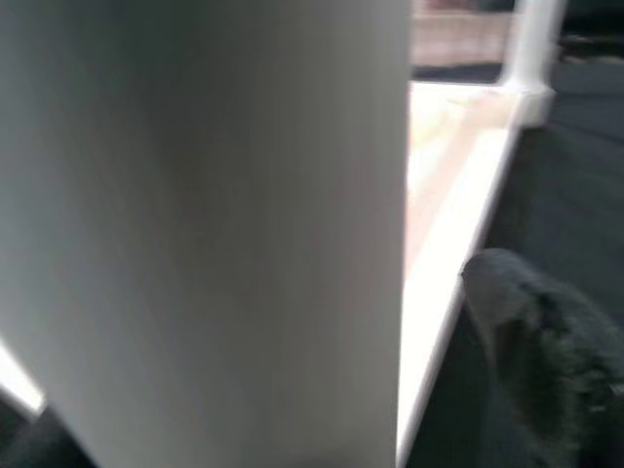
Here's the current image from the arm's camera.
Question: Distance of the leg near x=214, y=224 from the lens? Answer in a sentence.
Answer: It's 0.045 m away.

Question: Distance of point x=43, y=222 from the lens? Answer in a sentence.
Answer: It's 0.053 m away.

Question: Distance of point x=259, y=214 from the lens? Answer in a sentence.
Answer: It's 0.066 m away.

